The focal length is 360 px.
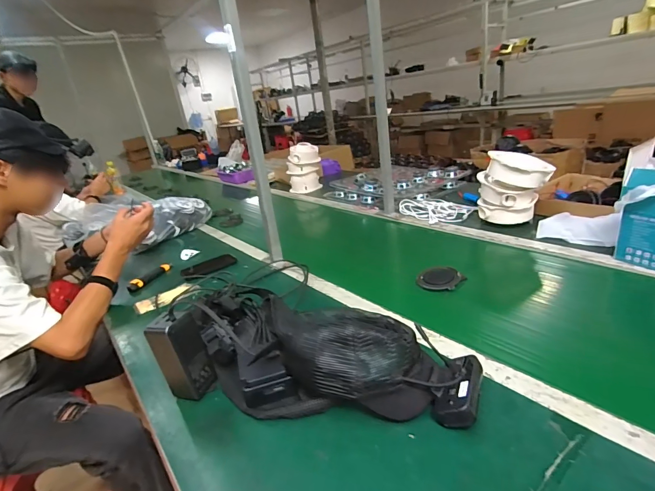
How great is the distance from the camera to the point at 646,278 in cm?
71.4

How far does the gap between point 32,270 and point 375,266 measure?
1.092 metres

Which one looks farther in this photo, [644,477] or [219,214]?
[219,214]

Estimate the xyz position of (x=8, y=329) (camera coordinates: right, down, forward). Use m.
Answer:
(-0.673, 0.177, 0.759)

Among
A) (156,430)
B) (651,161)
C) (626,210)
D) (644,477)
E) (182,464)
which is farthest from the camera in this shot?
(651,161)

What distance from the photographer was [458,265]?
1082 millimetres

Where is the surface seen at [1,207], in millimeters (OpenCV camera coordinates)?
(-775, -89, 855)

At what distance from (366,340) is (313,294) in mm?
321

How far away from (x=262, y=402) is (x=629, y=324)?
0.790m

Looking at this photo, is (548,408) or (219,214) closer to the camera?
(548,408)

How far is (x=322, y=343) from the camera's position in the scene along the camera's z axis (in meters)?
0.476

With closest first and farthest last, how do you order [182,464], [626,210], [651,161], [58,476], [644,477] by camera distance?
[644,477]
[182,464]
[626,210]
[651,161]
[58,476]

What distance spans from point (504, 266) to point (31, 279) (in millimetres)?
1373

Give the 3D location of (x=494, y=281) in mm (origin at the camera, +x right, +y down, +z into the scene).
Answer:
(477, 103, 1026)

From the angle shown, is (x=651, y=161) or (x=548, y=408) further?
(x=651, y=161)

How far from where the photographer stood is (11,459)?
2.666 ft

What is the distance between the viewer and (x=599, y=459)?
0.394m

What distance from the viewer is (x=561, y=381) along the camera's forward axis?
0.924 meters

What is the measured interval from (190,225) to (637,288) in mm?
1323

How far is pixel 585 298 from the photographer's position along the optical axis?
33.70 inches

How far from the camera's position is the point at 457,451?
424 mm

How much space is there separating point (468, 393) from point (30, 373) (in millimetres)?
1166

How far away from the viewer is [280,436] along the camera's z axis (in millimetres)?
483
